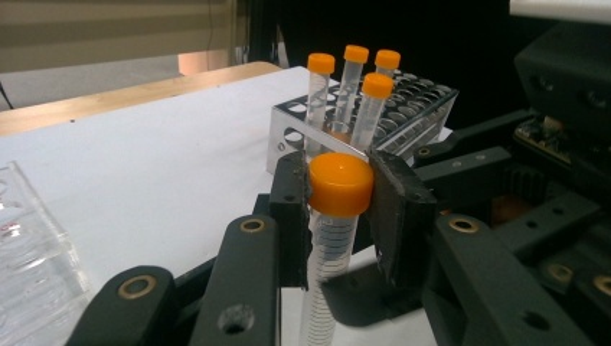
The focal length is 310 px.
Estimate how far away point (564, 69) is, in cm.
10.6
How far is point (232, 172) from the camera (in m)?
0.318
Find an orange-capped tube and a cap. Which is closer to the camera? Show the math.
Orange-capped tube: at (340, 172), depth: about 9.4 cm
Cap: at (378, 84), depth: about 22.0 cm
Comparison: 9.4 < 22.0
Closer: orange-capped tube
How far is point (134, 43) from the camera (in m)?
1.414
